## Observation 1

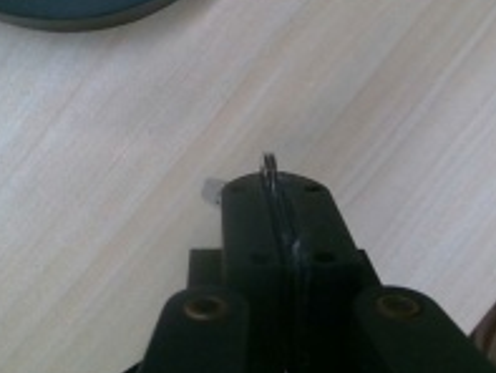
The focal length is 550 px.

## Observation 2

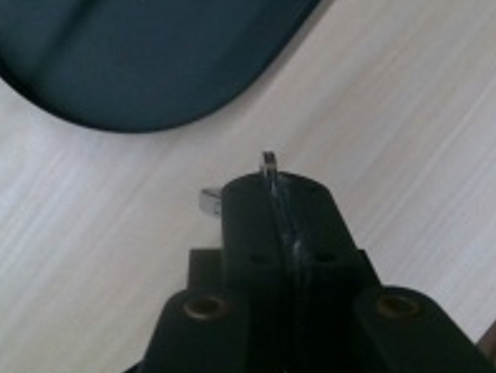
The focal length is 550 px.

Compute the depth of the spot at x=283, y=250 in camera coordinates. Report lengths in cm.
9 cm.

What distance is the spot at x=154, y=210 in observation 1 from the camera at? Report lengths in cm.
21 cm.

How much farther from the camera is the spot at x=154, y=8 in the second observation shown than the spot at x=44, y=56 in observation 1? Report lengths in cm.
6 cm.

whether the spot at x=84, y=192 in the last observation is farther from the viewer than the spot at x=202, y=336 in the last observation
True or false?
True.

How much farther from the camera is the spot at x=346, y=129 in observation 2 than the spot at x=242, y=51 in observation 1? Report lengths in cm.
7 cm.

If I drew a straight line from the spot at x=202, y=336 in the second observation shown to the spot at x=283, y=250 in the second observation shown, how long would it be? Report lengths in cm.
3 cm.

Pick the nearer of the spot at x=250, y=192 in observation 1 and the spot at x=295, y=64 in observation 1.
The spot at x=250, y=192 in observation 1.

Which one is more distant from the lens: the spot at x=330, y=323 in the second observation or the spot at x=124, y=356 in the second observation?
The spot at x=124, y=356 in the second observation.

